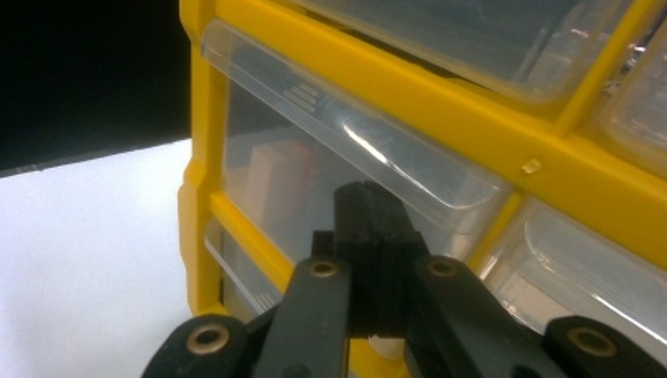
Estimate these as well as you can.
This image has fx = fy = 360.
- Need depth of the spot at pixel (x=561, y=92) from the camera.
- 0.07 meters
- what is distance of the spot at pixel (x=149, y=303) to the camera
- 0.25 meters
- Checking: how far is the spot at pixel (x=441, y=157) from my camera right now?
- 0.07 meters
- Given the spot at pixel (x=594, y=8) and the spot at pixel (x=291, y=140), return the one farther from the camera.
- the spot at pixel (x=291, y=140)
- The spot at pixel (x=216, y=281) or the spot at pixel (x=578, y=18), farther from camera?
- the spot at pixel (x=216, y=281)
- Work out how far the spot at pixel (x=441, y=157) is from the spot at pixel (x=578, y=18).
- 0.03 meters
